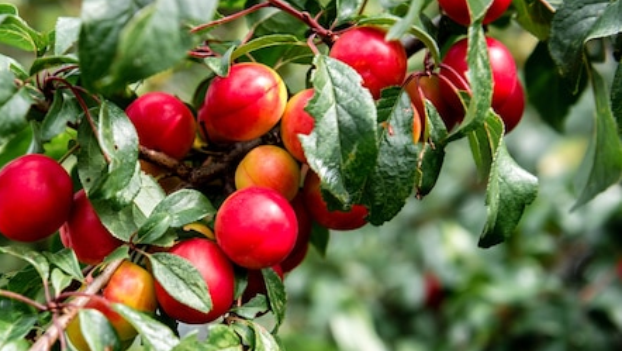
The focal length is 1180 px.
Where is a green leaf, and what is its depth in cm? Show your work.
Position in the image: (341, 130)
Edges: (335, 59), (346, 206)
Size in pixels = sqrt((346 - 335)**2 + (206 - 59)**2) = 147 px
Actual size ~ 4.4 cm
Distance from the camera = focal length * actual size / size in pixels = 1180 * 4.4 / 147 = 35.3 cm
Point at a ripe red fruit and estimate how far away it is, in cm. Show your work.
Position in the image: (500, 74)
Edges: (451, 45), (522, 106)
Size in pixels = sqrt((522 - 451)**2 + (106 - 45)**2) = 94 px
Actual size ~ 3.2 cm
Distance from the camera = focal length * actual size / size in pixels = 1180 * 3.2 / 94 = 40.2 cm
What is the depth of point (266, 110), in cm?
39.1
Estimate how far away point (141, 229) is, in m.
0.37
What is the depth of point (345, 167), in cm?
35.6
